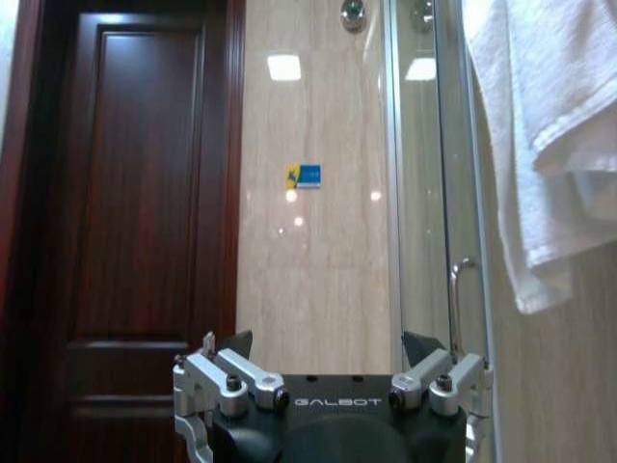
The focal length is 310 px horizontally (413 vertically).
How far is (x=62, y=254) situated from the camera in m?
1.080

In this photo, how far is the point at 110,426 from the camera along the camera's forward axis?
993mm

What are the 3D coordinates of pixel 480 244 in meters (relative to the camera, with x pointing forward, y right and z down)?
(0.556, 0.302, 0.010)

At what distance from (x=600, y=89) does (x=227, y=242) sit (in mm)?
871

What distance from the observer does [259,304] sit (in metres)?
0.964

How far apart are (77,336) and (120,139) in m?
0.531

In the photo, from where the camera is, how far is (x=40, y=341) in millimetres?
1035

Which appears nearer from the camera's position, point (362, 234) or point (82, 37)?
point (362, 234)

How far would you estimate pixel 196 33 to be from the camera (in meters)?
1.183

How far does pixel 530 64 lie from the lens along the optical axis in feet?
1.162

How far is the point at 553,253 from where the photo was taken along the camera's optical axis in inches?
14.43

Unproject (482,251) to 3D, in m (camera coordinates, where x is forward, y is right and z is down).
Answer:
(0.551, 0.303, 0.019)

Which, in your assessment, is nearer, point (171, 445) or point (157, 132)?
point (171, 445)

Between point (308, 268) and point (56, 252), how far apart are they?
0.878 metres

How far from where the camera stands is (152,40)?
46.61 inches

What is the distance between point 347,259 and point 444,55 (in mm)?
505

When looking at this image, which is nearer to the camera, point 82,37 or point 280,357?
point 280,357

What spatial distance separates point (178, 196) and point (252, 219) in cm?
30.0

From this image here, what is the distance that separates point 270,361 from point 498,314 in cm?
62.6

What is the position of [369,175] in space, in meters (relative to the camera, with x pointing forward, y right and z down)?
(1.032, 0.194, -0.153)

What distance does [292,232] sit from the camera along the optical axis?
1.000 m
